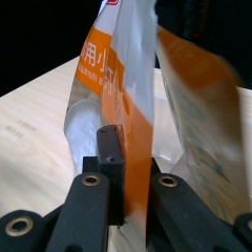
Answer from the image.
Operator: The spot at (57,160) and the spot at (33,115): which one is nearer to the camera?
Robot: Closer: the spot at (57,160)
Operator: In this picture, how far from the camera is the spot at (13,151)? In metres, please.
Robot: That's 0.342 m.
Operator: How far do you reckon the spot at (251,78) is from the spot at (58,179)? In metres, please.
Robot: Straight line: 1.539 m.
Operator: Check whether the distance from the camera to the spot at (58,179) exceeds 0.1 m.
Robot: yes
